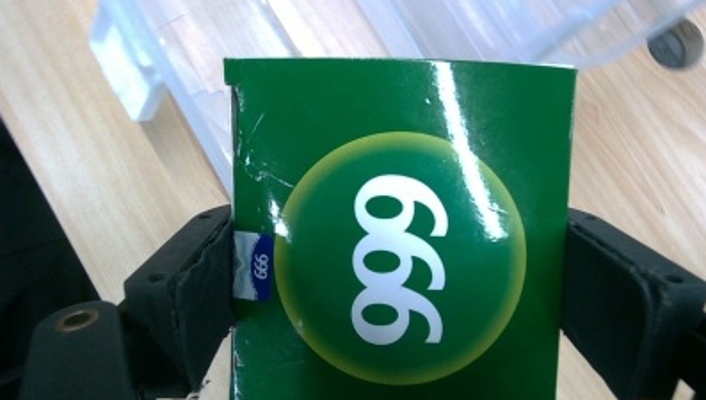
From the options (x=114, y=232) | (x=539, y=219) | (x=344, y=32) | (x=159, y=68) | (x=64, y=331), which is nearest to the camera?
(x=64, y=331)

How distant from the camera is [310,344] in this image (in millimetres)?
85

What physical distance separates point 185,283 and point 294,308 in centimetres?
2.7

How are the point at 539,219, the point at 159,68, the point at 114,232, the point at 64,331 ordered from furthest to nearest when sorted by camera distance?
the point at 114,232, the point at 159,68, the point at 539,219, the point at 64,331

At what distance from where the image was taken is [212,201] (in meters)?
0.303

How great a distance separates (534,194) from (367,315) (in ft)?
0.145

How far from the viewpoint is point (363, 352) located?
0.085m

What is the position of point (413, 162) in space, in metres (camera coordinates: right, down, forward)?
(0.013, -0.008, 0.081)

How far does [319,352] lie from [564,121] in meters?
0.072

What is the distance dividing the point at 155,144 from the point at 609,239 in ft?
1.031

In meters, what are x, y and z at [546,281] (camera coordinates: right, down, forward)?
(0.042, 0.018, 0.084)

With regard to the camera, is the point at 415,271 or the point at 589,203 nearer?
the point at 415,271

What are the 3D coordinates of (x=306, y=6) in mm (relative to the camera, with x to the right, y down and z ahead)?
(-39, -162, 323)

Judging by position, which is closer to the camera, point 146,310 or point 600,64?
point 146,310

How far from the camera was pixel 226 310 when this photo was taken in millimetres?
83

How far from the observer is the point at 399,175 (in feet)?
0.267

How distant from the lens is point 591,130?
0.320 metres

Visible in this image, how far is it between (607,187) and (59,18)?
470 millimetres

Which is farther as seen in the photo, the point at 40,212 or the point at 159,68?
the point at 40,212

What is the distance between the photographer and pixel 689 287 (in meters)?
0.060

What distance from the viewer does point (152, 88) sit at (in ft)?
0.758

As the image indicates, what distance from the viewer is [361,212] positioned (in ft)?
0.269

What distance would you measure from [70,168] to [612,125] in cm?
44.1
